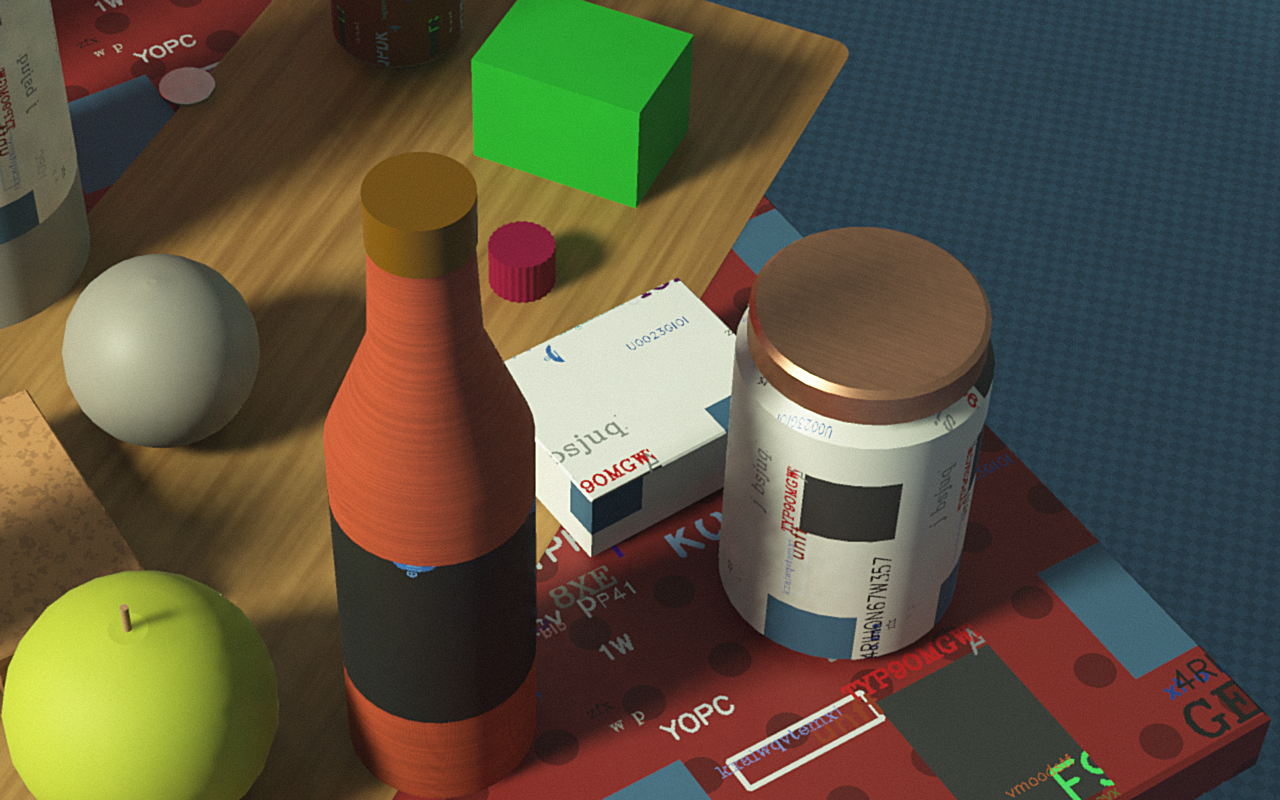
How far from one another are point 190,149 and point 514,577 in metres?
0.332

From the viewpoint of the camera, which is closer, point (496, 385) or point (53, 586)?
point (496, 385)

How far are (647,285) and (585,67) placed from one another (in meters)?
0.086

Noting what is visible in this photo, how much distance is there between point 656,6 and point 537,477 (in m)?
0.272

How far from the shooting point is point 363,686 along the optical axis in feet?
2.655

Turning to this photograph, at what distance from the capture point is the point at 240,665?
2.597 feet

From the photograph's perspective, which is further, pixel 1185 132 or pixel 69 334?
pixel 1185 132

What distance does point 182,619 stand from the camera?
31.06 inches

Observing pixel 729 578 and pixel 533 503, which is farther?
pixel 729 578

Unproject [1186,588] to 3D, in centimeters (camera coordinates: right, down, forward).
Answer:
(38.0, 13.1, 185.9)

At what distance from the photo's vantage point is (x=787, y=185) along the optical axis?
2.128 m

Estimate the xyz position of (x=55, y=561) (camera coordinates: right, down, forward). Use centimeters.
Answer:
(-19.0, 5.3, 86.9)

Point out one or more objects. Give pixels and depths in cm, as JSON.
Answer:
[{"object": "jar", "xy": [853, 441], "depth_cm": 79.6}, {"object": "coin", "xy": [187, 87], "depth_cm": 105.9}]

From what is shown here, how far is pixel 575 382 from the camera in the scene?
0.918 meters

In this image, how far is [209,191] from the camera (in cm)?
102.2

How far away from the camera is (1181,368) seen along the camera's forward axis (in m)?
2.003

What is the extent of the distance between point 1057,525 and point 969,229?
1197 millimetres

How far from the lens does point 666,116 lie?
102.0cm
